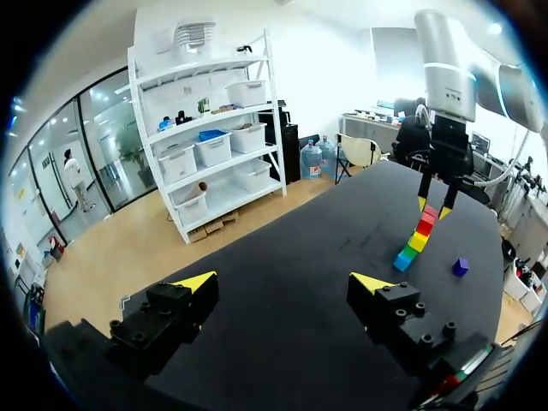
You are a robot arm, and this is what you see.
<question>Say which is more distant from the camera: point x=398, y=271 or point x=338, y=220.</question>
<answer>point x=338, y=220</answer>
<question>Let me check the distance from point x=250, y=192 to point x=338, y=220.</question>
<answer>132.7 cm</answer>
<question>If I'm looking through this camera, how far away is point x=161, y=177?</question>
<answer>108.0 cm</answer>
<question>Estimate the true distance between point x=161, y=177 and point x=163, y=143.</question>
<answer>49.1 cm</answer>
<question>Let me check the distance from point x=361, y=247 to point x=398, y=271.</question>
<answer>10.3 cm</answer>
